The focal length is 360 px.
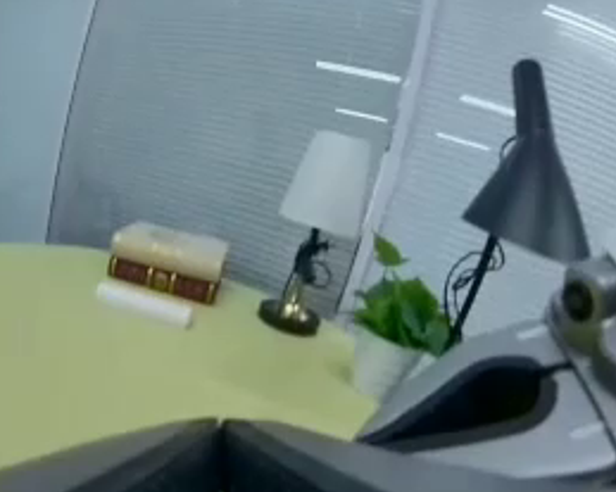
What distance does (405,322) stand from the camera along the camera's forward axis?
0.464 meters

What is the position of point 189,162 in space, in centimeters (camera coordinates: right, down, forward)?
(-34.6, -25.2, 100.8)

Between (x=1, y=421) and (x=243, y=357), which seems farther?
(x=243, y=357)

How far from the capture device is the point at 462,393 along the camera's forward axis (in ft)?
0.546

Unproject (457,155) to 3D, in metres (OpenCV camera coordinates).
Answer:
(0.384, -0.224, 0.908)

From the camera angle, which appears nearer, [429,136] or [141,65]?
[429,136]

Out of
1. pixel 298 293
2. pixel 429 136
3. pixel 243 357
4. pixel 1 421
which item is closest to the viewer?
pixel 1 421

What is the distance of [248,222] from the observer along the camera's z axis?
1.000m

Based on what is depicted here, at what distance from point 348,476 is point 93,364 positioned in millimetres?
405

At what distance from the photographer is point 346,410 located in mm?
482

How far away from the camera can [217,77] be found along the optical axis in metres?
0.970

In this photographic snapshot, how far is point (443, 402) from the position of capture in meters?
0.162

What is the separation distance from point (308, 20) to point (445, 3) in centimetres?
37.6

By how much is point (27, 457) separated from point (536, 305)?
108.2 cm

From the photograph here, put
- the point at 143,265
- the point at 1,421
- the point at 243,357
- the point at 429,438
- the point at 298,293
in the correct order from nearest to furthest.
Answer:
the point at 429,438 < the point at 1,421 < the point at 243,357 < the point at 143,265 < the point at 298,293

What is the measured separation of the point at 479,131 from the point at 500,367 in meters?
0.876

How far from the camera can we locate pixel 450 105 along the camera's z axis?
2.940 ft

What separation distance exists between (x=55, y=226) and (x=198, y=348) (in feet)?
3.290

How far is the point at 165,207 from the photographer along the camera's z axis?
1.034 m

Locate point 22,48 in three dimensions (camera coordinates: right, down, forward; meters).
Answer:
(-1.147, -0.856, 1.069)

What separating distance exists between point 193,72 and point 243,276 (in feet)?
2.094

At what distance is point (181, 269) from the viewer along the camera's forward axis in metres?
0.650
